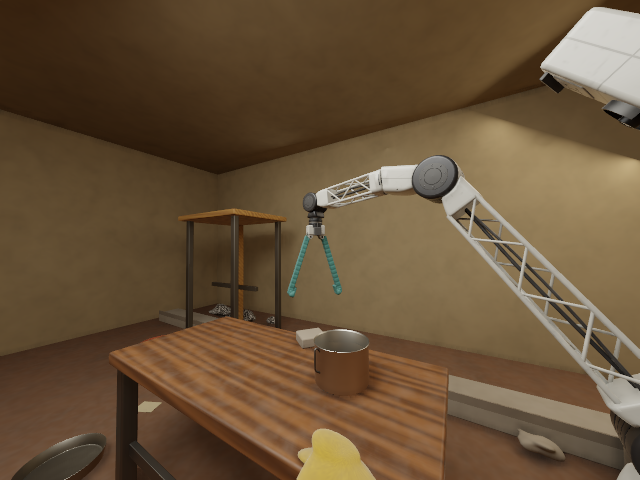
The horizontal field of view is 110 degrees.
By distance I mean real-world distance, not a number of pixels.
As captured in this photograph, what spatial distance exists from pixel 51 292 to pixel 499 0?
4.593m

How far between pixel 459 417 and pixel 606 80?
1.708 metres

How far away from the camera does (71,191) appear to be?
263.4 cm

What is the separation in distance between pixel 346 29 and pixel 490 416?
2.485 m

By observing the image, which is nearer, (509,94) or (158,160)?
(509,94)

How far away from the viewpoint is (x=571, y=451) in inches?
43.80

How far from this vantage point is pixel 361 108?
7.433 feet

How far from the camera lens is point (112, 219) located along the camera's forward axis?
2.945 m

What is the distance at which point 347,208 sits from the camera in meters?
2.899

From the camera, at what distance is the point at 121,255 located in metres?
3.017

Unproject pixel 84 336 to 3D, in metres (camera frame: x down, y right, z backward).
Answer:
(1.147, -2.800, -2.676)

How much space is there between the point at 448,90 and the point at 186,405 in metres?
2.742

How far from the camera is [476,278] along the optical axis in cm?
218.6

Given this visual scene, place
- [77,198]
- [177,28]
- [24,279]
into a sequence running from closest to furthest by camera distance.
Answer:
1. [177,28]
2. [24,279]
3. [77,198]

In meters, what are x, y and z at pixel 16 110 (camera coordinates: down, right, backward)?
(-1.295, -3.034, -2.250)

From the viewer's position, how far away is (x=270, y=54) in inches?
63.84

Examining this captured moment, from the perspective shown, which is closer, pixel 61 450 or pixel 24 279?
pixel 61 450

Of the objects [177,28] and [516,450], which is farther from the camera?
[177,28]

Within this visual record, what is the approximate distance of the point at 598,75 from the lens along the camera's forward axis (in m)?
0.332

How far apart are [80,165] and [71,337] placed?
202.7 centimetres

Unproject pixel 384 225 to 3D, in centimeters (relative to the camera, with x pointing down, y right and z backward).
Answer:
(-17.1, 76.0, -265.2)

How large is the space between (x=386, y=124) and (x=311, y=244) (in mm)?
1744

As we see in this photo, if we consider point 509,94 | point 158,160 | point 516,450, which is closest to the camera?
point 516,450
